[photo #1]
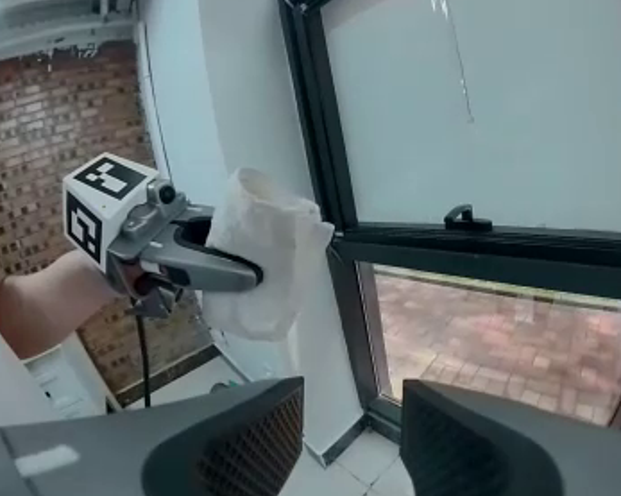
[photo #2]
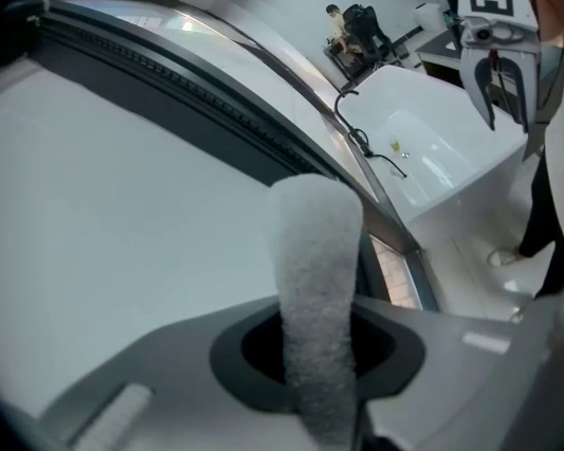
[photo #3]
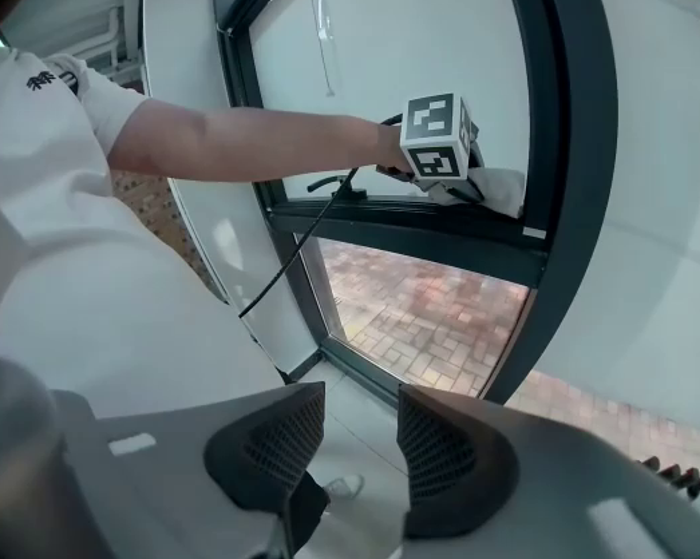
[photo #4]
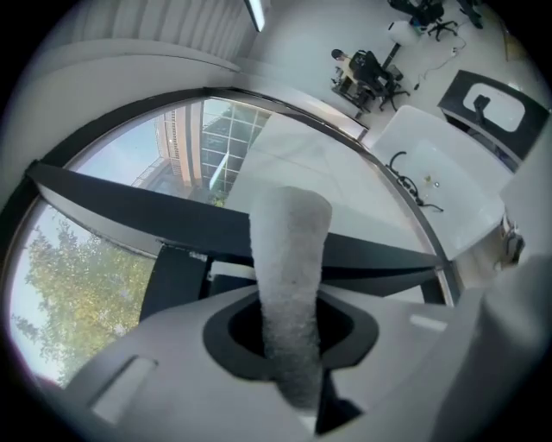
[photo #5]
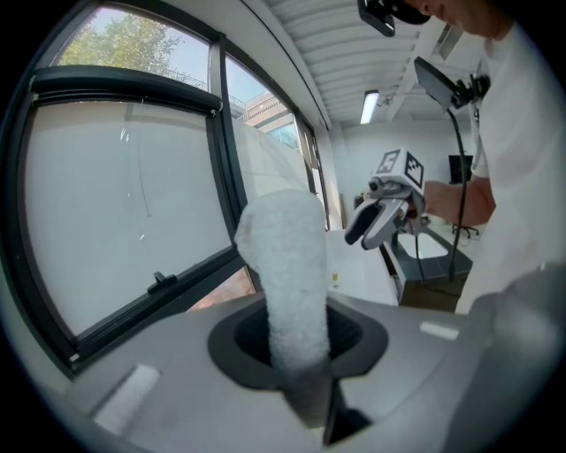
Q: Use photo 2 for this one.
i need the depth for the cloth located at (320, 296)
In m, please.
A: 0.080
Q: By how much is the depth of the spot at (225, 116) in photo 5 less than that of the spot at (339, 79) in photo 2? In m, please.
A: 1.438
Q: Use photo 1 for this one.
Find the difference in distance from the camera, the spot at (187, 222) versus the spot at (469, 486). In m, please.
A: 0.205
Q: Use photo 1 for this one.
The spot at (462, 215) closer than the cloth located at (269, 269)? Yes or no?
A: No.
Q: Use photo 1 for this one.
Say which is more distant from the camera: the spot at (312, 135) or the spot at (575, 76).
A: spot at (312, 135)
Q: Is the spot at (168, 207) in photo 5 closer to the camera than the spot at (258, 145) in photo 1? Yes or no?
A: Yes.
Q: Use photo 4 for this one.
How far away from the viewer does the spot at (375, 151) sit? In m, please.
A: 1.174
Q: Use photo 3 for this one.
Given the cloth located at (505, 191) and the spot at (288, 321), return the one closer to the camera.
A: cloth located at (505, 191)
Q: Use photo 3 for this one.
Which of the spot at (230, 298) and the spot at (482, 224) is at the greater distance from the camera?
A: spot at (230, 298)
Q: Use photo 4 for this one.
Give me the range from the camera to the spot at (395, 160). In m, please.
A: 1.008
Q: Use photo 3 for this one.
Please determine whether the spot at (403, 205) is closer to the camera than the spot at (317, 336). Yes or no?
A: Yes.
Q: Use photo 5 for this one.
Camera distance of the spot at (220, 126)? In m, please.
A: 0.491
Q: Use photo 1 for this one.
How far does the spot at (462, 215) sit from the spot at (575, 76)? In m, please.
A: 0.352
